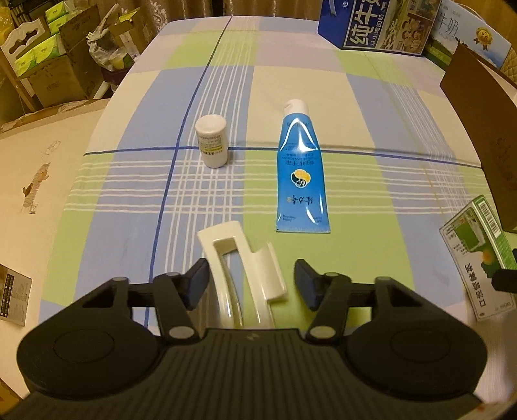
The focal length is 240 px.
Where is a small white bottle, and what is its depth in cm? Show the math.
Position in the image: (212, 141)
Opposite edges: (197, 142), (227, 139)
Apparent size = sqrt((227 - 197)^2 + (142 - 139)^2) = 30 px
Actual size ≈ 2.7 cm
Depth = focal length * actual size / apparent size = 240 * 2.7 / 30 = 21.6 cm
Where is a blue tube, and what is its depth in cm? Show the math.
Position in the image: (302, 168)
Opposite edges: (276, 165), (323, 166)
Apparent size = sqrt((323 - 276)^2 + (166 - 165)^2) = 47 px
Actual size ≈ 4.4 cm
Depth = focal length * actual size / apparent size = 240 * 4.4 / 47 = 22.5 cm
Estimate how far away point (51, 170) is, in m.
0.578
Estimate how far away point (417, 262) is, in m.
0.179
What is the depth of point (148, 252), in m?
0.184
